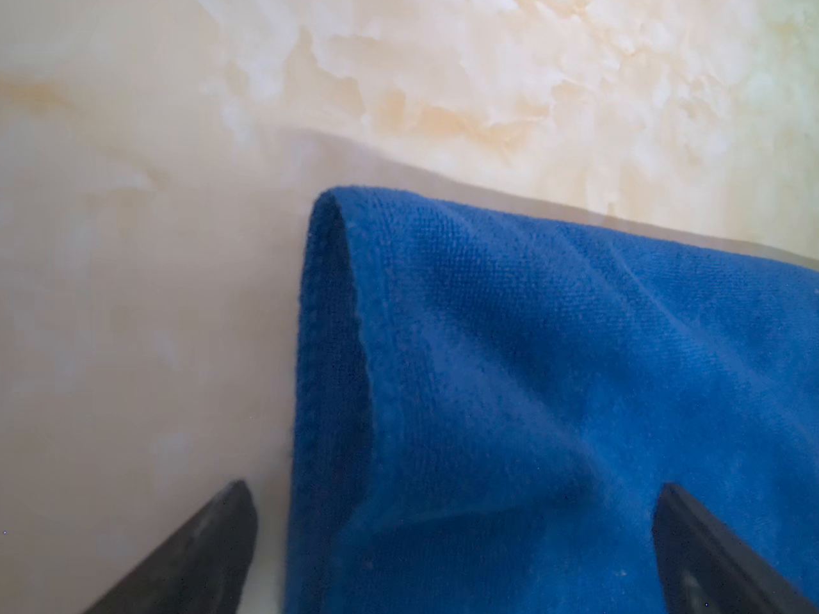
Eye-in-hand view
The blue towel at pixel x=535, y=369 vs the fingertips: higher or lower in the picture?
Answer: higher
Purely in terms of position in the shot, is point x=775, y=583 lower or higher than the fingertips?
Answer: lower
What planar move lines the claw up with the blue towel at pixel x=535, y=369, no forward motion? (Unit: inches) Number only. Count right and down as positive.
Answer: [+0.9, -0.6]
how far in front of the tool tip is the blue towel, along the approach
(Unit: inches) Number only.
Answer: 1.1
